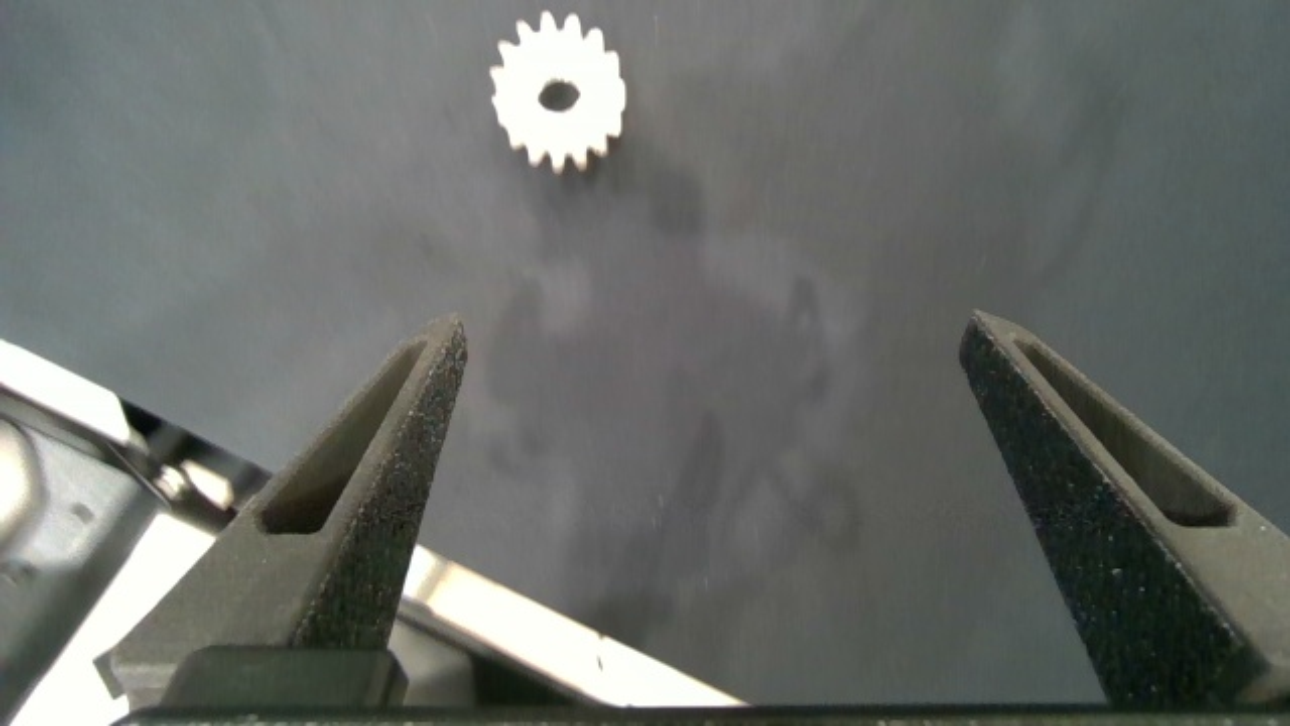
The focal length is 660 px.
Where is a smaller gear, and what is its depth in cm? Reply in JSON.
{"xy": [561, 91], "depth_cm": 21.7}
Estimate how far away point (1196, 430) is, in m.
0.269
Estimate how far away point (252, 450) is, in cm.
26.0
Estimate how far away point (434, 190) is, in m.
0.236
